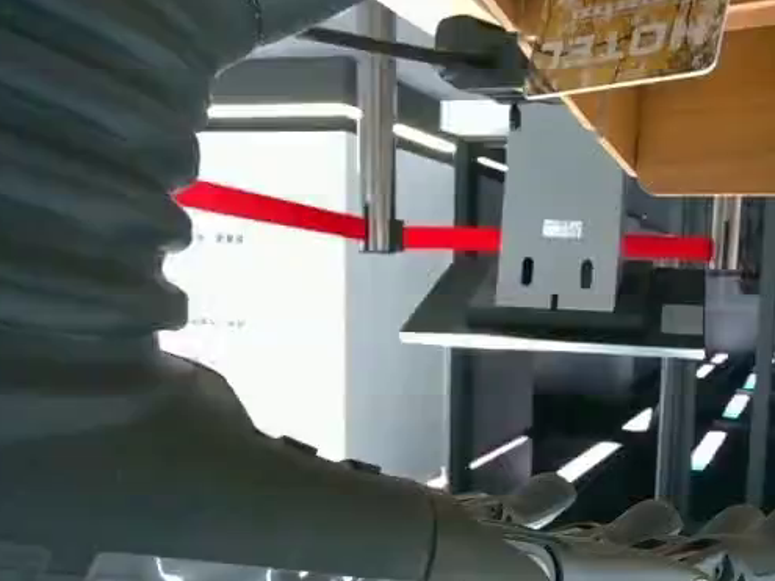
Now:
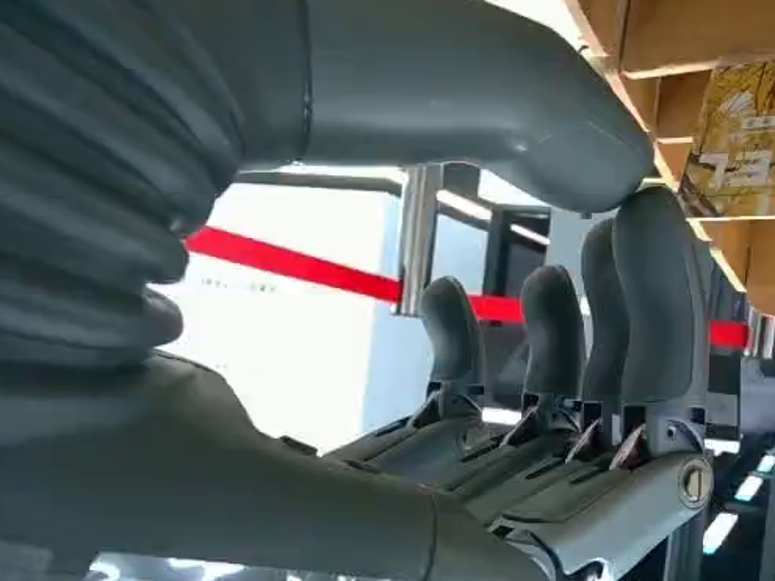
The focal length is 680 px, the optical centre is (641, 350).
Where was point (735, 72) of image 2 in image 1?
out of view
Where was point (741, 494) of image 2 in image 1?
[728, 412]
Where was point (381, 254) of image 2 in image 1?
[347, 193]
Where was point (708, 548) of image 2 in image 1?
[698, 465]
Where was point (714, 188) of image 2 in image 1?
[552, 70]
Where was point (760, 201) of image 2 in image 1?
[583, 76]
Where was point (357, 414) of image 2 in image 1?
[342, 357]
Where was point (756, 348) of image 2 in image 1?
[721, 261]
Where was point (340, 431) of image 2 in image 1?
[327, 376]
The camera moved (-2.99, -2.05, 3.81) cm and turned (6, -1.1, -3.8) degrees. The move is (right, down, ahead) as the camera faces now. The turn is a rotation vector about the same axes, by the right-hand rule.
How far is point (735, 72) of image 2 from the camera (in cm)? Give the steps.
Match in image 1: out of view, so can't triangulate
Depth ≈ 14.9 cm
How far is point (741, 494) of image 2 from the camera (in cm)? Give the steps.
Match in image 1: (728, 412)
Lens distortion: small
Without the rotation = (728, 412) rotated by (-6, 1.1, 3.8) degrees = (736, 491)
Disparity in x = 736 − 741 = -5 px, too small to triangulate
Depth ≈ 358.3 cm
